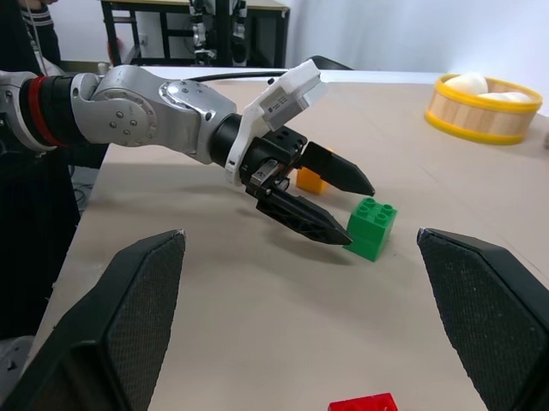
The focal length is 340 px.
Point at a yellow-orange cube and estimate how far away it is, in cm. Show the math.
Location: (311, 181)
Edge pixels: (296, 175), (325, 189)
Apparent span = sqrt((325 - 296)**2 + (189 - 175)**2) = 32 px
Real span ~ 3.4 cm
Distance = focal length * real span / apparent span = 340 * 3.4 / 32 = 36.1 cm
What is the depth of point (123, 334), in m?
0.062
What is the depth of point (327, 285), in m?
0.256
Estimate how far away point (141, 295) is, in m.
0.070
